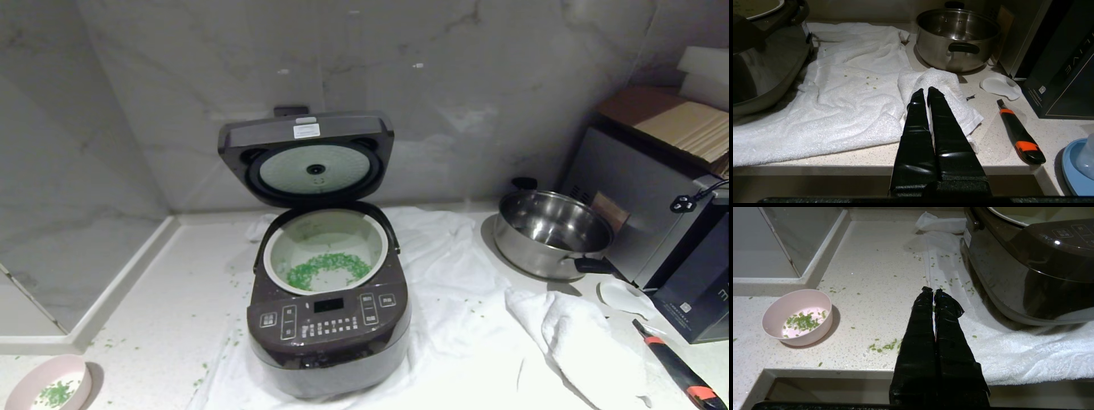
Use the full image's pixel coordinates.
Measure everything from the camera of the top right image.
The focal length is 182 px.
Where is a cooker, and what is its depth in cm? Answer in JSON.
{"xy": [767, 61], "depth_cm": 34.4}
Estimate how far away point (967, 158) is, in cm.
7.5
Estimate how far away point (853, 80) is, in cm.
48.4
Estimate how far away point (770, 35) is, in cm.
34.6
